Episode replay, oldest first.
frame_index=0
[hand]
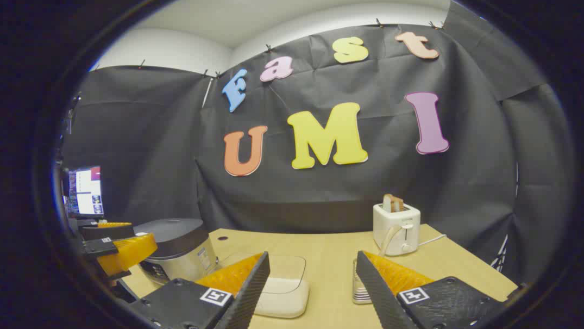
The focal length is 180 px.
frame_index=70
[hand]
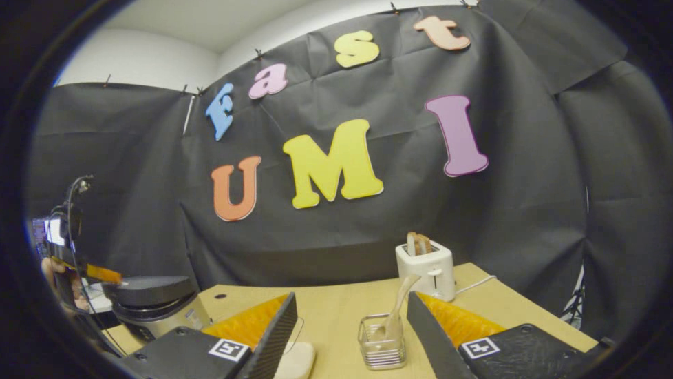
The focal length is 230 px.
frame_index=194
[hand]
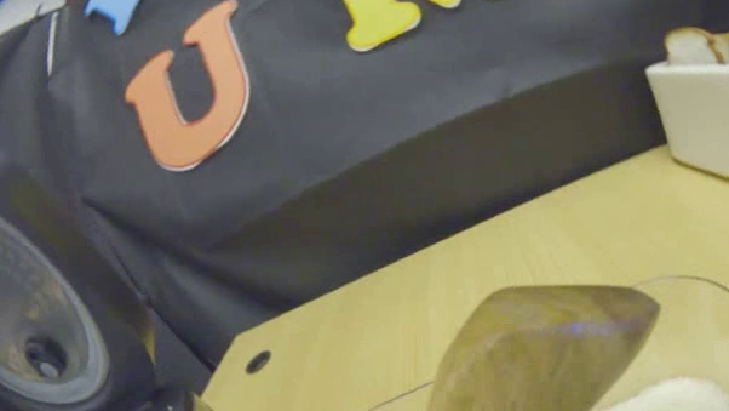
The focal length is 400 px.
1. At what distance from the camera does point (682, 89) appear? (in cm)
About 36.0cm.
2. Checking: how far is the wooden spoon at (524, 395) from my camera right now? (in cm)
About 6.0cm.
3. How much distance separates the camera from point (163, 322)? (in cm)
About 93.5cm.
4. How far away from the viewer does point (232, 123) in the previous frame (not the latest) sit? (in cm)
About 107.1cm.
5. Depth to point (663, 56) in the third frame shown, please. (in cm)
About 44.3cm.
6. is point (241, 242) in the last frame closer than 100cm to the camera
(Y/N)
Y.
